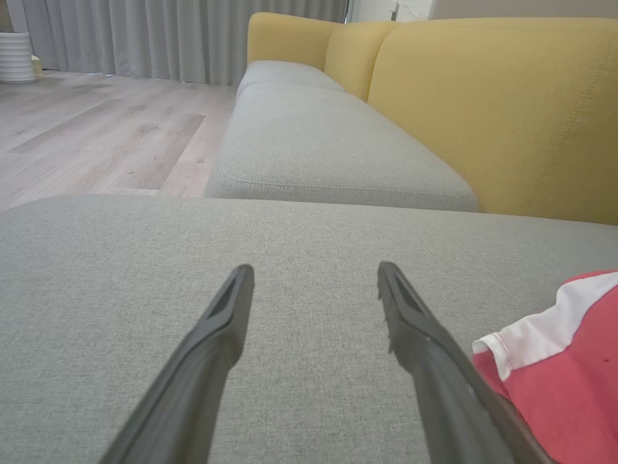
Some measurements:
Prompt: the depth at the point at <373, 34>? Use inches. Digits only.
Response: 60.8

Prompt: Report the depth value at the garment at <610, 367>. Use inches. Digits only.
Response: 7.5

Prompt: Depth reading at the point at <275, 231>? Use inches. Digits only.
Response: 13.7

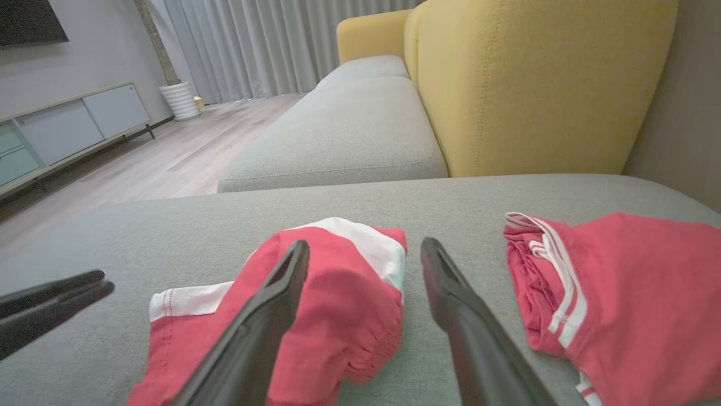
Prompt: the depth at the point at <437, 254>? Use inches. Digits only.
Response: 3.9

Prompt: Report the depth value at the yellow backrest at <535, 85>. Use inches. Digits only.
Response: 17.4

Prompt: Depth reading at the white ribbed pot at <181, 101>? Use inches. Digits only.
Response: 120.7

